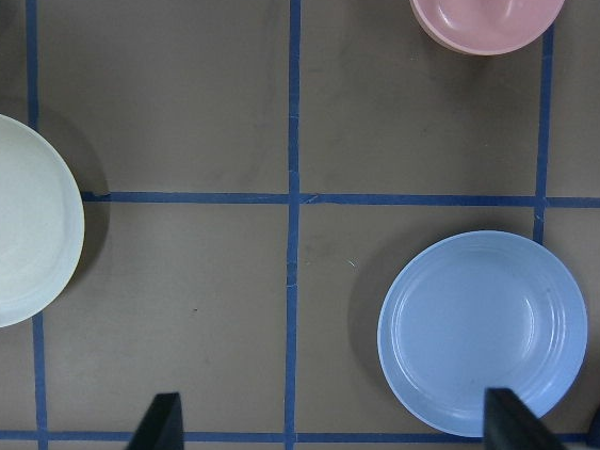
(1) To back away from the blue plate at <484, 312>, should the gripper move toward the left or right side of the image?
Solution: left
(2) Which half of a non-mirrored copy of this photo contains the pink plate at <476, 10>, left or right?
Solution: right
